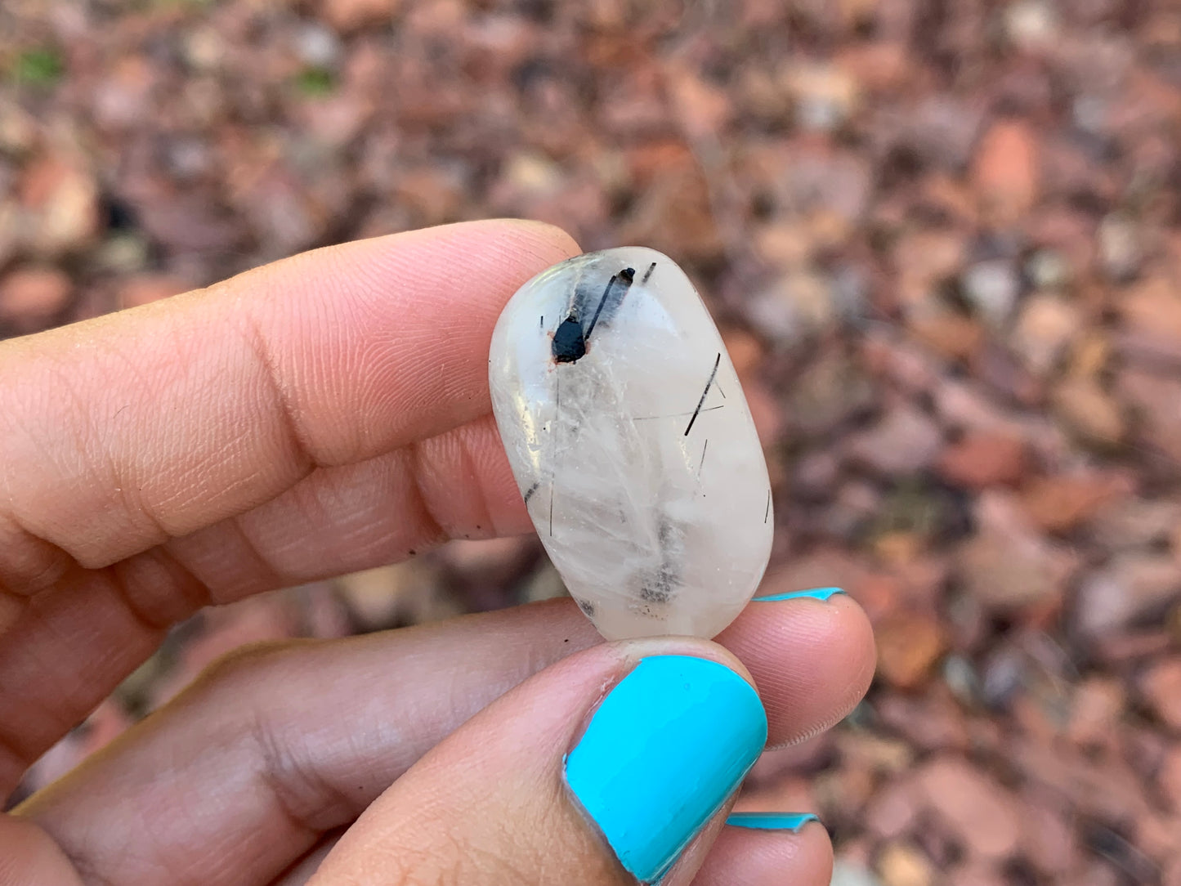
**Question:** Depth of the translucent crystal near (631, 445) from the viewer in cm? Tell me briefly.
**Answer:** Maybe 12cm.

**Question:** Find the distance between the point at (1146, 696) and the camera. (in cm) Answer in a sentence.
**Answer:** The depth is 17cm.

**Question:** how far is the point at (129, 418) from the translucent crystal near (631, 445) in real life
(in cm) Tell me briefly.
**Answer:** About 4cm, straight-line.

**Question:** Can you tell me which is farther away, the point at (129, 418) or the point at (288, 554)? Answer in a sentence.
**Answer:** My answer is the point at (288, 554).

